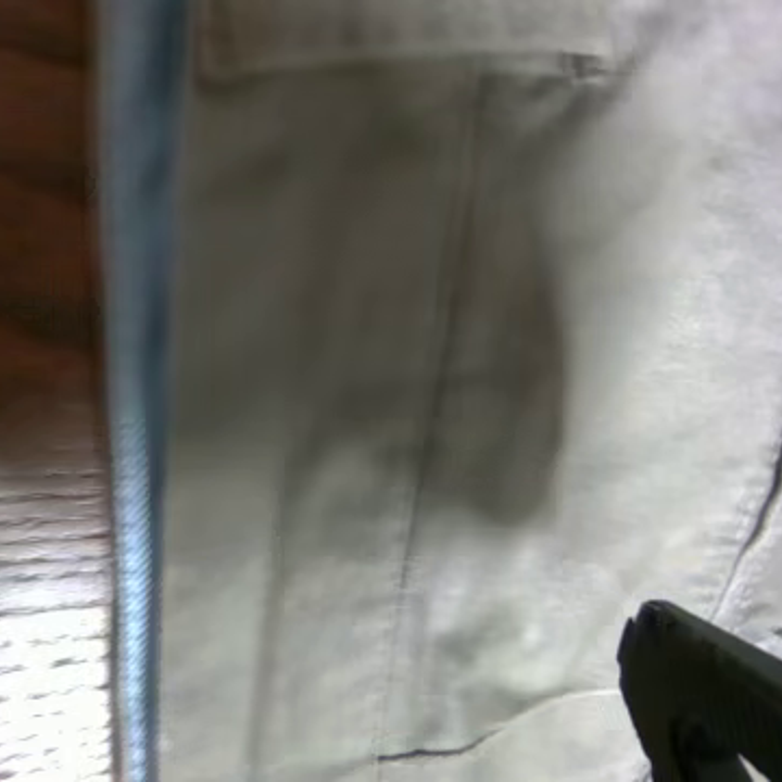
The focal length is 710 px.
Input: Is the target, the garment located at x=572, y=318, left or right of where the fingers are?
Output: The garment located at x=572, y=318? right.
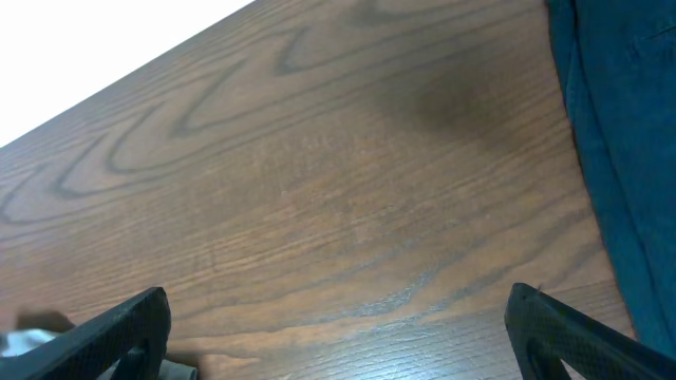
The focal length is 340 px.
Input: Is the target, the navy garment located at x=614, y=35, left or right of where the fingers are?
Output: The navy garment located at x=614, y=35? right.
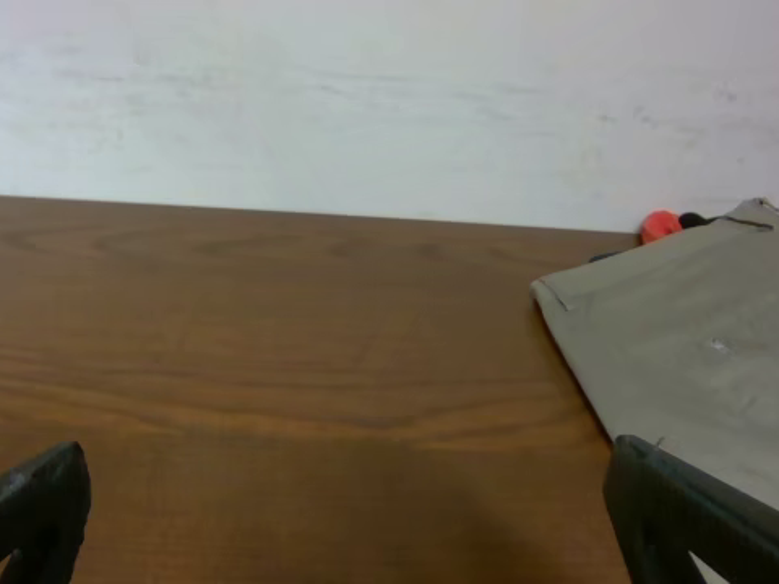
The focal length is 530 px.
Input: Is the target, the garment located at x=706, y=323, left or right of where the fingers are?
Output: The garment located at x=706, y=323? right.
